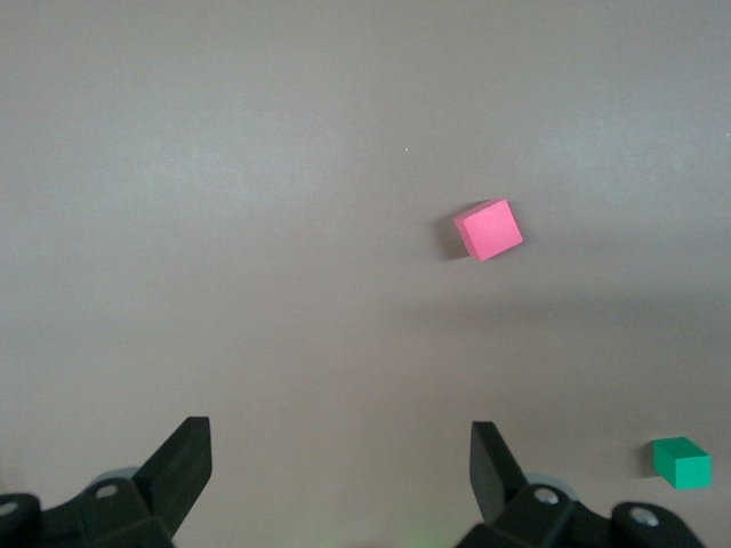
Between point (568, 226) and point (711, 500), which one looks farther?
point (711, 500)

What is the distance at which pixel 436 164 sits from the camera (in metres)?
0.597

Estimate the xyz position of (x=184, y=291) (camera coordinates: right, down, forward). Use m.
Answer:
(-0.263, 0.018, 0.629)

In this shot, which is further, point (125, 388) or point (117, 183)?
point (125, 388)

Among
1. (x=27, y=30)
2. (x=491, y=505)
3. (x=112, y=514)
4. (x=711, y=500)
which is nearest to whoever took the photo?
(x=112, y=514)

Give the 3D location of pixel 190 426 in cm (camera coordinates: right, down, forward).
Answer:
(-5.8, 4.8, 14.3)

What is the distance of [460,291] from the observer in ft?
2.063

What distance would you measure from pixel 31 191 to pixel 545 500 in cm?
73.2

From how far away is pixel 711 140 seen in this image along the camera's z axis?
0.592 meters

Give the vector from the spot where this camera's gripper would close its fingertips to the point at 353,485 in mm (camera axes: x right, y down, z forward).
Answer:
(-14, 259, 521)

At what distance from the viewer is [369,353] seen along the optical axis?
646 millimetres

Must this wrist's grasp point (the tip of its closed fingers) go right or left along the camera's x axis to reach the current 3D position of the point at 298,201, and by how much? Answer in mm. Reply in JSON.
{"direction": "left", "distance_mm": 86}

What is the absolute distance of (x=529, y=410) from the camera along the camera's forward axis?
662mm

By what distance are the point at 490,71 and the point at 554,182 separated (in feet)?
0.558

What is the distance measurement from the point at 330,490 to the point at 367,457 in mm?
81

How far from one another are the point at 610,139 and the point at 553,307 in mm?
240

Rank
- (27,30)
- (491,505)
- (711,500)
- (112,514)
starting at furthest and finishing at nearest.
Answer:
(711,500)
(27,30)
(491,505)
(112,514)

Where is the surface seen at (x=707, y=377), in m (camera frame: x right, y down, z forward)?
(0.504, 0.146, 0.653)

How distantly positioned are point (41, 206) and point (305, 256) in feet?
1.217

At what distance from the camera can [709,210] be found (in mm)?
609

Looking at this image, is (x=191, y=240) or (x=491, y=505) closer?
(x=491, y=505)

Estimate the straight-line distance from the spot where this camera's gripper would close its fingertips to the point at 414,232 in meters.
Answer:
0.472

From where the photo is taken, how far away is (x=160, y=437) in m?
0.671

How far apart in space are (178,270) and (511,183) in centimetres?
47.7

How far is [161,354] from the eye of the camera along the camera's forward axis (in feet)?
2.122

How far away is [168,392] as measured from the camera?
657 millimetres

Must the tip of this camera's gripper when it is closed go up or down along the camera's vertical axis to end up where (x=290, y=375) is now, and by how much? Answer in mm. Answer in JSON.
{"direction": "down", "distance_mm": 79}
